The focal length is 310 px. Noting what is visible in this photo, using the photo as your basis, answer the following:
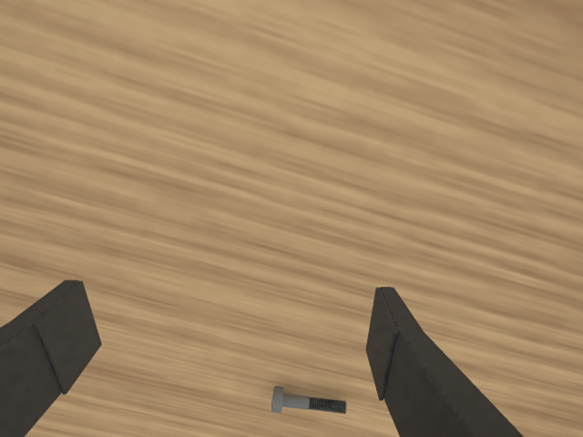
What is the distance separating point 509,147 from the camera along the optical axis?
0.377ft

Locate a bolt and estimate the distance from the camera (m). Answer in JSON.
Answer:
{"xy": [304, 402], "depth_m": 0.152}

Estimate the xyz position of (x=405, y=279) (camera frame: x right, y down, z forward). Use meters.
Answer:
(0.050, 0.026, 0.135)

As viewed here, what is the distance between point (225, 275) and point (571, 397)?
0.602 feet

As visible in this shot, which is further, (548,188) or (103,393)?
(103,393)

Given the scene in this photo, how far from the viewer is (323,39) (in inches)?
4.10

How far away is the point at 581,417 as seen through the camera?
0.162 meters

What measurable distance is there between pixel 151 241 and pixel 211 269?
0.028 metres

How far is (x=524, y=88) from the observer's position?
108 millimetres

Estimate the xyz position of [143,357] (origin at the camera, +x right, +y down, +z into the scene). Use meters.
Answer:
(-0.073, 0.069, 0.154)

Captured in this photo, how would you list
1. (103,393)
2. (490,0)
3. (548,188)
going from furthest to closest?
(103,393) > (548,188) > (490,0)

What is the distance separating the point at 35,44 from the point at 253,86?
0.247 feet

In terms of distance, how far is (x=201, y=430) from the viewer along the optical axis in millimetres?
171

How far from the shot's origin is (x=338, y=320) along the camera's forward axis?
5.65 inches

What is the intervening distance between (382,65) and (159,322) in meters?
0.143

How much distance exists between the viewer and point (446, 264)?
13.2cm

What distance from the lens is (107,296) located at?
142 mm

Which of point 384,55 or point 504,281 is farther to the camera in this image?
point 504,281
